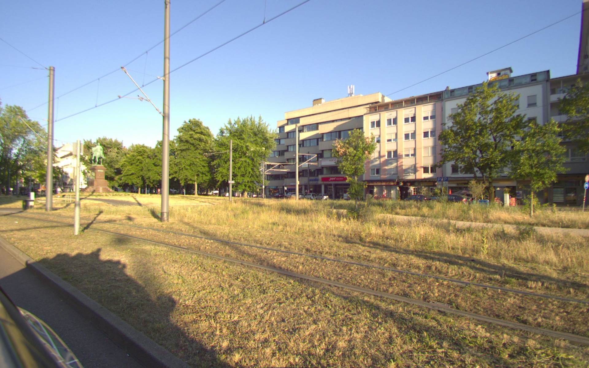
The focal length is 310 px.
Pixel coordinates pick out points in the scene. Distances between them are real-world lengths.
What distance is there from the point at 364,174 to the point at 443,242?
675cm

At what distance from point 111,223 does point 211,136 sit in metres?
52.4

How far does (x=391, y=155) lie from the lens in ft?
183

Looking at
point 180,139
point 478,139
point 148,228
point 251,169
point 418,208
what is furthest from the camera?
point 180,139

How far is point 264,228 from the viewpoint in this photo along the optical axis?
40.6 feet

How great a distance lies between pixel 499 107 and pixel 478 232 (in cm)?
3044

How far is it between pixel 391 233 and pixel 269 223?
19.1 feet

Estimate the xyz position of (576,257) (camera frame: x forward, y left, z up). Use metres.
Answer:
(7.08, -6.62, -1.67)

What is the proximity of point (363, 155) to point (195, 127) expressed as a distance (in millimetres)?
55422

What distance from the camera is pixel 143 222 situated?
15.8 metres

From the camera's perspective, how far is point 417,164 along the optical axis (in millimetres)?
52515

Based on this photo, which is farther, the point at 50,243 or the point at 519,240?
the point at 519,240

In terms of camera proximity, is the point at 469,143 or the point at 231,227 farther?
the point at 469,143

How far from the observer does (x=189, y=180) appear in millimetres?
64913

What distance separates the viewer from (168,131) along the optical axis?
601 inches

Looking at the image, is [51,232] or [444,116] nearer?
[51,232]

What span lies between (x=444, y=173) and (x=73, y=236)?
51.0m

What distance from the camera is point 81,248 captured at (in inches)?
311

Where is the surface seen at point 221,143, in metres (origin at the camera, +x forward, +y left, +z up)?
(58.24, 13.08, 7.25)

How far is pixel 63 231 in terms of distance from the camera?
1184 centimetres

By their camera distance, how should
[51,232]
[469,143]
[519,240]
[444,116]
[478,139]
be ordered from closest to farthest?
[519,240]
[51,232]
[478,139]
[469,143]
[444,116]

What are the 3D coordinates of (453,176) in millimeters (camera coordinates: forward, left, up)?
(48672, -26071, 1061)

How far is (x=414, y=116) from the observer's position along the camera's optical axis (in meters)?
53.1
